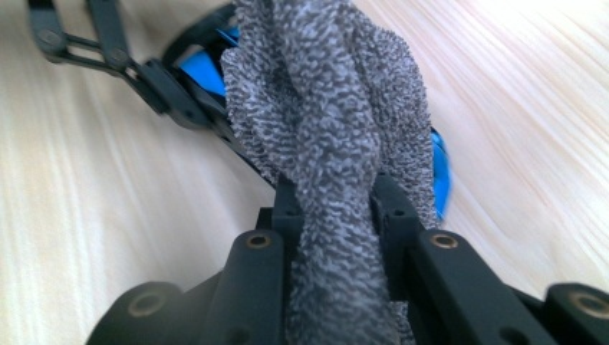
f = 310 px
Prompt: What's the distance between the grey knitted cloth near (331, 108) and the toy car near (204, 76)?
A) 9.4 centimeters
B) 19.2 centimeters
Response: A

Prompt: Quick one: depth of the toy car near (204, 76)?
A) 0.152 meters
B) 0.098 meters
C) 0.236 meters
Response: A

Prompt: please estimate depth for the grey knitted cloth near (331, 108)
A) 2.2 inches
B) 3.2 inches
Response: B

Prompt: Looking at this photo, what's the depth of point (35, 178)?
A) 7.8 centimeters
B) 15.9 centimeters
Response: B

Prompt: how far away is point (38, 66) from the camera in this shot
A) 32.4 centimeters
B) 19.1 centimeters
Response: B

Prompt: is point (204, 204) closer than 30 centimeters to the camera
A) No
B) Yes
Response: B

